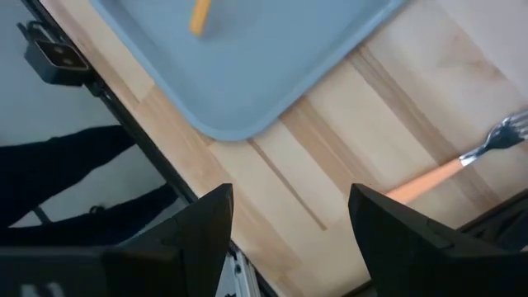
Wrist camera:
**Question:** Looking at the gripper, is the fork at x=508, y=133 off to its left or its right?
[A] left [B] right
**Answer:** [B] right

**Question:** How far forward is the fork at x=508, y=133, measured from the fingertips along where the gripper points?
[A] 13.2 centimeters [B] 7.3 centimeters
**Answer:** [A] 13.2 centimeters

